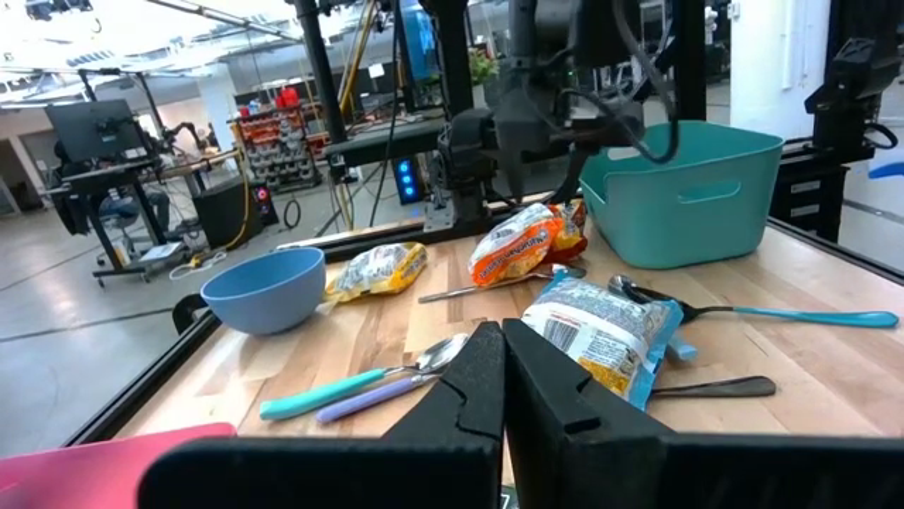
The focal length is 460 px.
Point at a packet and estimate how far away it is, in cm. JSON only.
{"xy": [382, 270], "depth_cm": 57.4}
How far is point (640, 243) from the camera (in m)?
0.511
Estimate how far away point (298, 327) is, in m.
0.547
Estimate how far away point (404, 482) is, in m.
0.036
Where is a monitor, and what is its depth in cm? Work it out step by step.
Position in the image: (95, 126)
Edge pixels: (91, 101), (98, 158)
Size in pixels = √((98 − 91)² + (158 − 101)²) = 57 px
Real size ≈ 37.3 cm
Distance = focal length × real size / size in pixels = 460 × 37.3 / 57 = 301.0 cm
